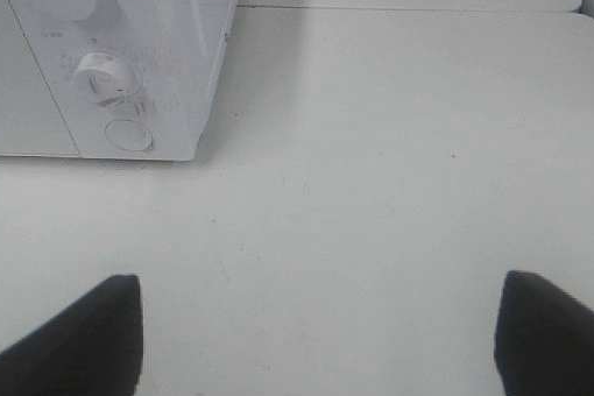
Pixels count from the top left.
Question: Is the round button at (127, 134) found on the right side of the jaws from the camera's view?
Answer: No

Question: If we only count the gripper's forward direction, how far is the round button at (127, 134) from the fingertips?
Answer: 331 millimetres

